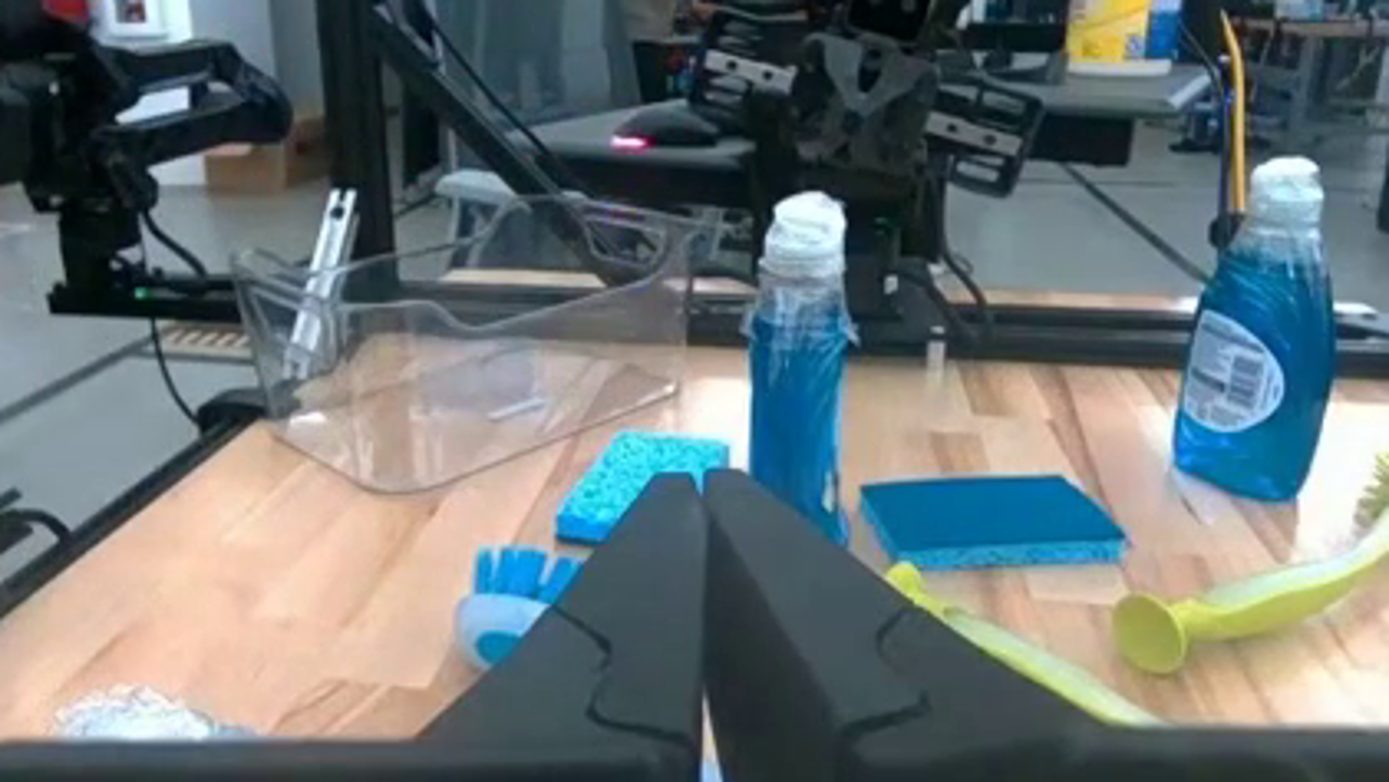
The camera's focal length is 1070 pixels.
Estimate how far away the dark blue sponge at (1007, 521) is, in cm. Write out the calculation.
Actual size ~ 11.2 cm
Edge pixels: (869, 527), (1107, 517)
Apparent size = sqrt((1107 - 869)**2 + (527 - 517)**2) = 238 px
Distance from the camera = focal length * actual size / apparent size = 1070 * 11.2 / 238 = 50.4 cm
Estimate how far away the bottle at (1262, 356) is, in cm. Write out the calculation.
Actual size ~ 16.5 cm
Edge pixels: (1233, 490), (1306, 161)
Apparent size = sqrt((1306 - 1233)**2 + (490 - 161)**2) = 337 px
Distance from the camera = focal length * actual size / apparent size = 1070 * 16.5 / 337 = 52.4 cm
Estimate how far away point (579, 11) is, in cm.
214.8
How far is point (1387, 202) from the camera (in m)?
4.60
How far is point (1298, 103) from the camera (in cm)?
570.7
